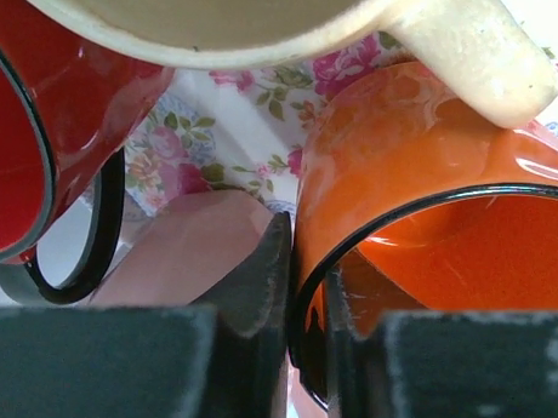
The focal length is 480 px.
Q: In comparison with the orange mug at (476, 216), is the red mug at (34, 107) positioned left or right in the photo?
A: left
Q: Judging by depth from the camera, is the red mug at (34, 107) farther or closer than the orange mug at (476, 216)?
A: closer
